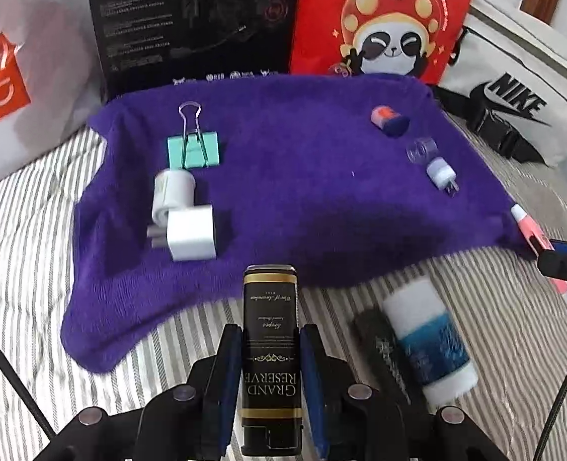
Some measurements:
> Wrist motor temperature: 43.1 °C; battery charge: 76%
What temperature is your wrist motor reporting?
43.1 °C
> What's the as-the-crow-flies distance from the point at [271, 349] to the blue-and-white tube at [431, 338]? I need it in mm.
99 millimeters
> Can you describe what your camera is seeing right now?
My gripper is around a narrow black and gold box labelled Grand Reserve, in front of a purple cloth with a binder clip and other small items on it, all on striped fabric with bags behind.
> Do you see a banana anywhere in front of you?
No, there isn't one.
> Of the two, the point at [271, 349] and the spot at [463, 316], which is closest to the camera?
the point at [271, 349]
